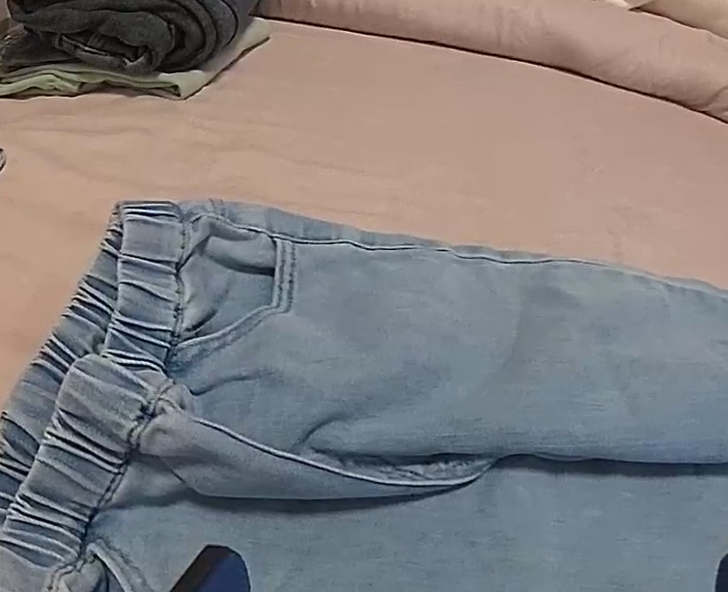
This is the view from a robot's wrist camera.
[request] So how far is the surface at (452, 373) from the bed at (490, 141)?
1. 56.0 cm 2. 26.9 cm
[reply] 2
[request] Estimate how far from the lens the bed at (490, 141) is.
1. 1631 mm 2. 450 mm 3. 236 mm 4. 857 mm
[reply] 2
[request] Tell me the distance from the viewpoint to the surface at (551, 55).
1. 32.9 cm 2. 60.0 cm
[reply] 2
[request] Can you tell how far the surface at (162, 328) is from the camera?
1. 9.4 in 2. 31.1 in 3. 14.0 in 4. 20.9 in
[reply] 1
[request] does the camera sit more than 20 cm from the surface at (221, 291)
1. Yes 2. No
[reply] 1
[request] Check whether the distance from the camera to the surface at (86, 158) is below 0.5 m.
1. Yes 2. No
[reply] 1
